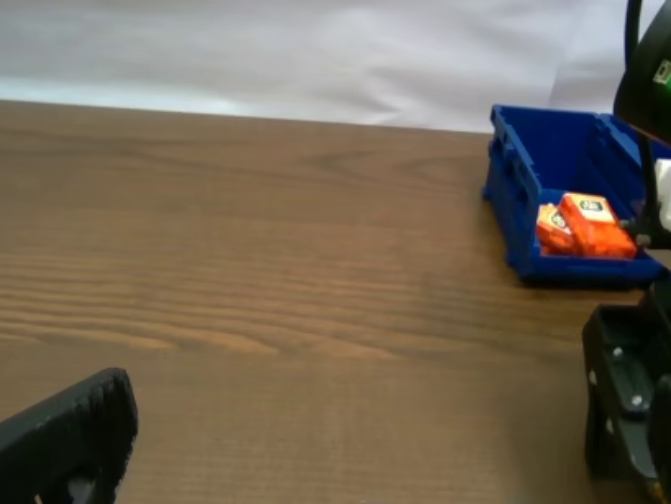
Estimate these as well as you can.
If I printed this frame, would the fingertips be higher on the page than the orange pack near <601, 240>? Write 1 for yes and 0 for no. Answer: 0
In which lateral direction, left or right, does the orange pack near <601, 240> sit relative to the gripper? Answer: right
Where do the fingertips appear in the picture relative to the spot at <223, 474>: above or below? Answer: above
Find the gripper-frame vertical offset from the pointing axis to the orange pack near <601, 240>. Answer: down: 11.3 centimeters
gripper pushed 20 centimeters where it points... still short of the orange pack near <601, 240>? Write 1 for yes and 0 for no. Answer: 1
